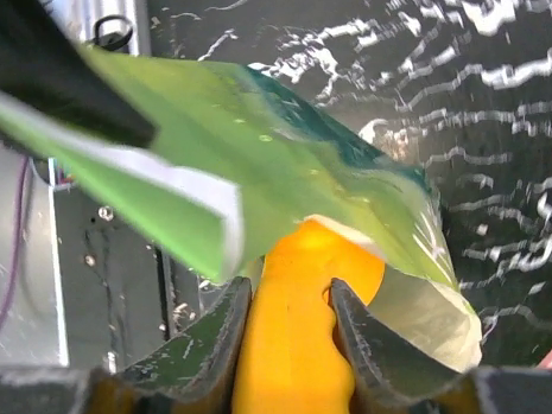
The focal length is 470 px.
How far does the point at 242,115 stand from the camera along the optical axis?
0.696 ft

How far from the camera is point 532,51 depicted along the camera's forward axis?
35.8 cm

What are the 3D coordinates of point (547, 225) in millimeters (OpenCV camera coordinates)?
(208, 14, 343)

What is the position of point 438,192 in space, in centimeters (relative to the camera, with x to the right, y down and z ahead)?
(13.2, -1.2, 37.2)

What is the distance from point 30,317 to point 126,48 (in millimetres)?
307

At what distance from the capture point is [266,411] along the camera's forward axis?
7.9cm

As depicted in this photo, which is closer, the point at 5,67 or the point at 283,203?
the point at 5,67

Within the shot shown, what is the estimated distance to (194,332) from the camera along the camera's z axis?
0.098 meters

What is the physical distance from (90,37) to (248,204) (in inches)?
17.73

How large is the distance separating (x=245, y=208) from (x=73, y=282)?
0.416m

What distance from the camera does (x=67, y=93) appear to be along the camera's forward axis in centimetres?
13.0

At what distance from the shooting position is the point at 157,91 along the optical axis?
19.1 cm

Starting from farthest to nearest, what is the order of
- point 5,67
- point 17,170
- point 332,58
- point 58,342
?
point 17,170 > point 58,342 > point 332,58 > point 5,67

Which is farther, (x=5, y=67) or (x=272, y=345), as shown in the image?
(x=5, y=67)

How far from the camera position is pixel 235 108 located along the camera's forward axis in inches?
8.45

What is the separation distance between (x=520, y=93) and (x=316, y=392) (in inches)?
13.90

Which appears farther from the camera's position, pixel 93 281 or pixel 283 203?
pixel 93 281

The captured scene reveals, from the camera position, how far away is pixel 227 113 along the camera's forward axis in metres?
0.206

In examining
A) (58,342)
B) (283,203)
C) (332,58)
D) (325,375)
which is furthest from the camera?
(58,342)

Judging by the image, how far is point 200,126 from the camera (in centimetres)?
18.4

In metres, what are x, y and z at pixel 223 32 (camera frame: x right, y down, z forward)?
(-0.050, -0.168, 0.459)

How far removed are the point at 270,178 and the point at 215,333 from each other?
8.3 centimetres

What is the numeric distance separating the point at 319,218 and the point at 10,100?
99mm
